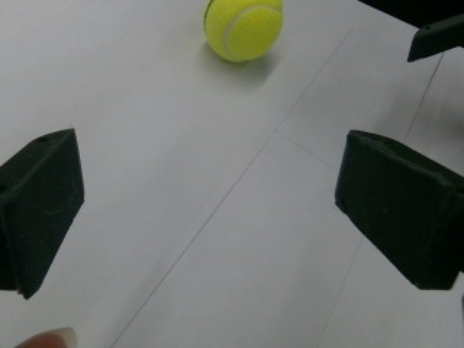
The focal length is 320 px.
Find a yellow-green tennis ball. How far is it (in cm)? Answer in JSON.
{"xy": [244, 22], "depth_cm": 23.9}
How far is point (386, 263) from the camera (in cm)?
21.0
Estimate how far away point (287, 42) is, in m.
0.32
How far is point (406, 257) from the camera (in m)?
0.07
